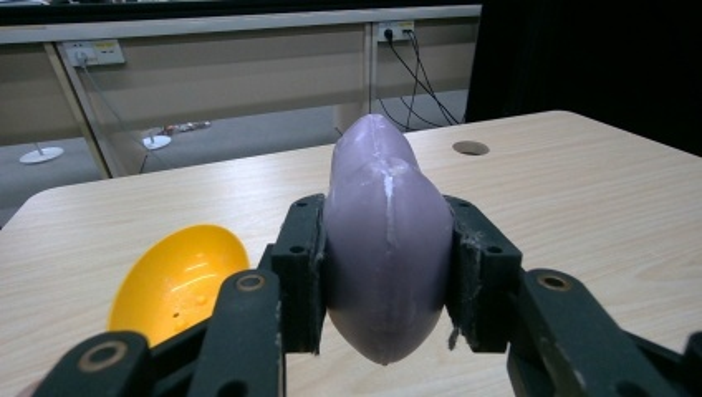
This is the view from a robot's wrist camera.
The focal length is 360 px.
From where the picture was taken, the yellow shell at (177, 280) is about 24 cm away.
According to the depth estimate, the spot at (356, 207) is 8 cm from the camera.
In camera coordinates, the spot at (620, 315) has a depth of 25 cm.
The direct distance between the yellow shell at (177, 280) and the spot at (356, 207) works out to 21 cm.
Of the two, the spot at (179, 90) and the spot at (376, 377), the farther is the spot at (179, 90).
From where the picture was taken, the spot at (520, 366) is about 7 cm away.
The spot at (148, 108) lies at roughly 170 cm from the camera.
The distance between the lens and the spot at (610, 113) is 120 cm.
